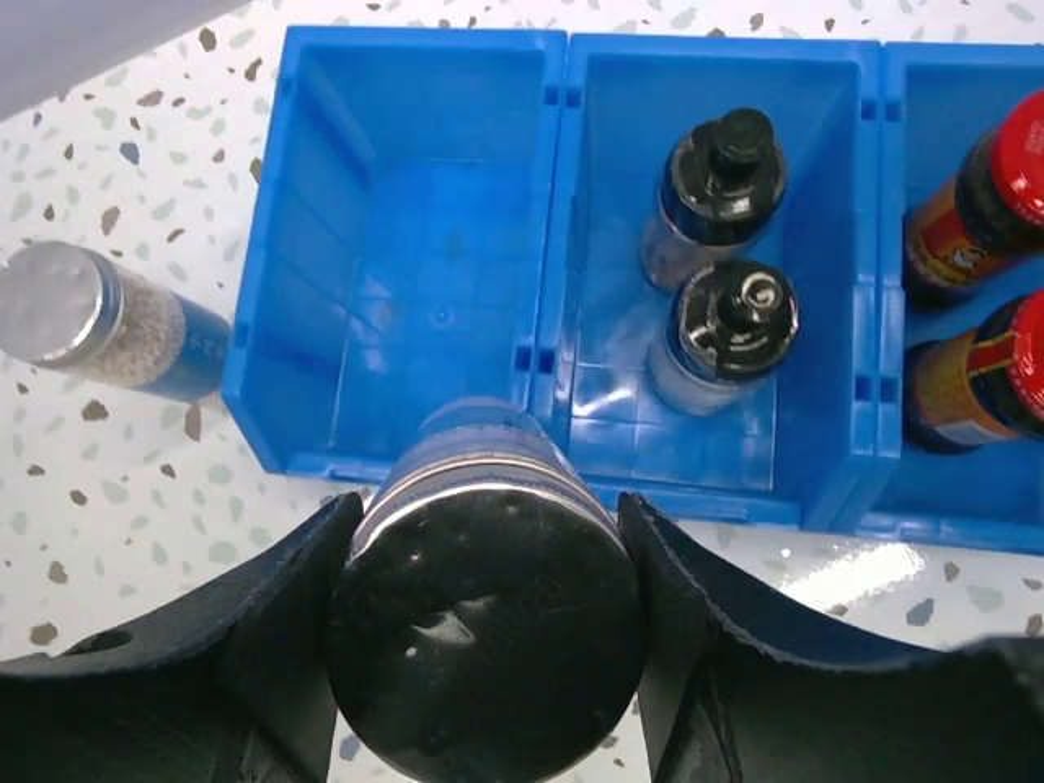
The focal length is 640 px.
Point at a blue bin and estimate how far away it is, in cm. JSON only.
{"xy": [389, 292], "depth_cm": 42.2}
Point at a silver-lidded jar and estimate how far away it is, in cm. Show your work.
Position in the image: (486, 628)
Edge pixels: (360, 528), (630, 695)
Size in pixels = sqrt((630 - 360)**2 + (695 - 528)**2) = 317 px
Actual size ~ 5.2 cm
Distance = focal length * actual size / size in pixels = 640 * 5.2 / 317 = 10.5 cm
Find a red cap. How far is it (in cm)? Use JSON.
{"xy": [1017, 163], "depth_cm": 26.1}
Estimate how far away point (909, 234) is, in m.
0.345
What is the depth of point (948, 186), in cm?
30.8
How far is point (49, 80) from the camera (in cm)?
48.2
